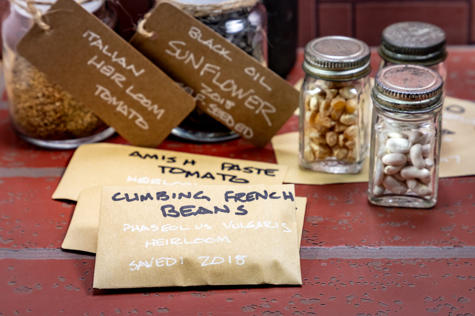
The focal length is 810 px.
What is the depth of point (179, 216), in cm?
40.4
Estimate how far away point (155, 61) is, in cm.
47.3
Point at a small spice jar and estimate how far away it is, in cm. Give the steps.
Pixel: (405, 137)
Endpoints: (402, 205), (409, 65)
Apparent size = √((409 − 402)² + (205 − 65)²) = 140 px
True size ≈ 7.2 cm
Distance from the camera = focal length × true size / apparent size = 810 × 7.2 / 140 = 41.7 cm
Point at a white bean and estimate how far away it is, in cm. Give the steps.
Pixel: (414, 173)
Endpoints: (401, 171), (430, 174)
Apparent size = √((430 − 401)² + (174 − 171)²) = 29 px
True size ≈ 1.5 cm
Distance from the camera = focal length × true size / apparent size = 810 × 1.5 / 29 = 41.9 cm
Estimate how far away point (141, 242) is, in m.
0.395
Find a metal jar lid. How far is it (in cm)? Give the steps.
Pixel: (407, 89)
Endpoints: (373, 88), (441, 90)
Apparent size = √((441 − 373)² + (90 − 88)²) = 68 px
True size ≈ 3.4 cm
Distance from the camera = focal length × true size / apparent size = 810 × 3.4 / 68 = 40.5 cm
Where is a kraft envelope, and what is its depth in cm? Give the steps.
Pixel: (89, 220)
Endpoints: (71, 222), (304, 213)
Apparent size = √((304 − 71)² + (222 − 213)²) = 233 px
True size ≈ 12.2 cm
Distance from the camera = focal length × true size / apparent size = 810 × 12.2 / 233 = 42.4 cm
